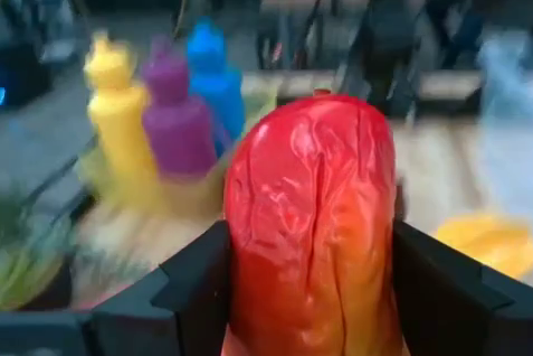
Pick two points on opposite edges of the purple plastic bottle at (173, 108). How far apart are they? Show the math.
True size ≈ 6.2 cm
Edge pixels: (145, 112), (205, 104)
Size in pixels = √((205 - 145)² + (112 - 104)²) = 61 px
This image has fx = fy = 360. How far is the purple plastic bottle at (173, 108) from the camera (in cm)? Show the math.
Distance from the camera = focal length · true size / size in pixels = 360 · 6.2 / 61 = 36.6 cm
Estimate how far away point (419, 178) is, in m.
0.469
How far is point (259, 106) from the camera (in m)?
0.600
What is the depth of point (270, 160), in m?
0.093
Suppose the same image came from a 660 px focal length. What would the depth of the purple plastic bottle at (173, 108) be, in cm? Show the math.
Distance from the camera = focal length · true size / size in pixels = 660 · 6.2 / 61 = 67.1 cm
